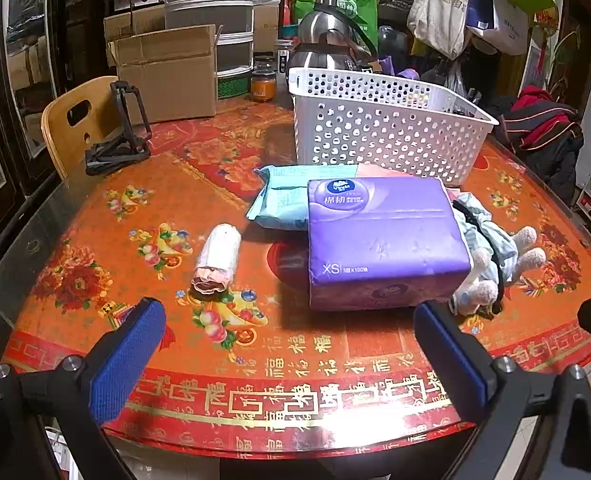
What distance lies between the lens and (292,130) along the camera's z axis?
1.760 feet

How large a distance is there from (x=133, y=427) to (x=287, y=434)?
11.3 cm

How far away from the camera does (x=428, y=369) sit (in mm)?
210

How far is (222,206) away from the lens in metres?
0.35

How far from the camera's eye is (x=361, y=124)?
1.085 ft

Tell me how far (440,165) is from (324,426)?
364 millimetres

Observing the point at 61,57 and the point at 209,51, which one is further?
the point at 61,57

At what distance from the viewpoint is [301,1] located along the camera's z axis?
97.3cm

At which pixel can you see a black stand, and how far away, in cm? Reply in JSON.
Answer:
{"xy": [121, 138], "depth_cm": 40.5}

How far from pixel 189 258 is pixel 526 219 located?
19.59 inches

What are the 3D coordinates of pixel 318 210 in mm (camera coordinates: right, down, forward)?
(18, -22, 222)

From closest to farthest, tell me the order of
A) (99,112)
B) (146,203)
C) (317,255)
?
(317,255), (146,203), (99,112)

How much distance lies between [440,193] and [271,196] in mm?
164

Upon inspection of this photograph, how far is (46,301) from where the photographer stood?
21.9cm

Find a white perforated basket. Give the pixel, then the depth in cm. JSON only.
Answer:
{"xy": [386, 126], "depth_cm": 33.1}

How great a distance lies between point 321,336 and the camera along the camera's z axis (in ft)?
0.77

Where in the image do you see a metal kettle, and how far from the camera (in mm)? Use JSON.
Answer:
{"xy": [328, 40], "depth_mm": 509}

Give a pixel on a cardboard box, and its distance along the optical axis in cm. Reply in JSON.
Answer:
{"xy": [166, 73], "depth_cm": 48.1}

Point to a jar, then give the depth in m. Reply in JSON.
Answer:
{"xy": [263, 85], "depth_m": 0.634}

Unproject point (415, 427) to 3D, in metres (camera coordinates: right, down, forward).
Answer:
(0.090, 0.143, 0.174)

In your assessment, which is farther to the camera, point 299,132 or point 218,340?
point 299,132

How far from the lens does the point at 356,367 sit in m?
0.21

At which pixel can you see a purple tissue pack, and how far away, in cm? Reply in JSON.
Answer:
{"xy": [381, 238], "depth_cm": 20.2}
